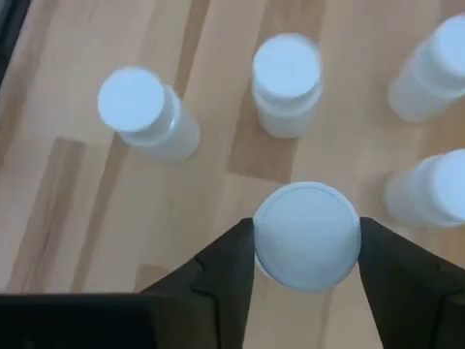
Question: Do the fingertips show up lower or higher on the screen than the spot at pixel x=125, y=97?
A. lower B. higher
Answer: A

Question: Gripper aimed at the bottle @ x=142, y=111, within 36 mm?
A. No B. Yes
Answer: A

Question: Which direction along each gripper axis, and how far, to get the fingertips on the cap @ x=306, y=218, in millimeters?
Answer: Left 1 mm / up 7 mm / back 4 mm.

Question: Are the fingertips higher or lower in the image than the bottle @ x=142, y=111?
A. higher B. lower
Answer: B

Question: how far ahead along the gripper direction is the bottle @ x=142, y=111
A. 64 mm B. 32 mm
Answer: A

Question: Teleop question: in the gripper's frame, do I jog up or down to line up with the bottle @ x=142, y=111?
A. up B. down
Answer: A

